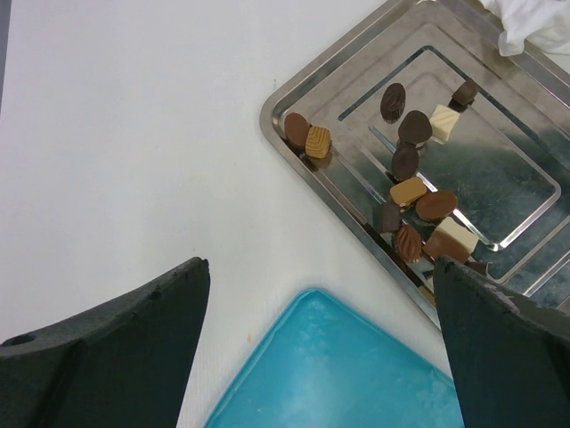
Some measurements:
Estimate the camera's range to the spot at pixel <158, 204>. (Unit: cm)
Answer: 41.0
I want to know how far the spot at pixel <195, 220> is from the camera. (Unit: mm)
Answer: 397
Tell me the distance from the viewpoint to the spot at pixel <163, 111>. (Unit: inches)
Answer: 17.2
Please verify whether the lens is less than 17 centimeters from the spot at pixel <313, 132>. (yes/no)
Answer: No
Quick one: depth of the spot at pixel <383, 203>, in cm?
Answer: 34.0
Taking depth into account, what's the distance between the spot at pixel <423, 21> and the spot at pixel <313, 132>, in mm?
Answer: 177
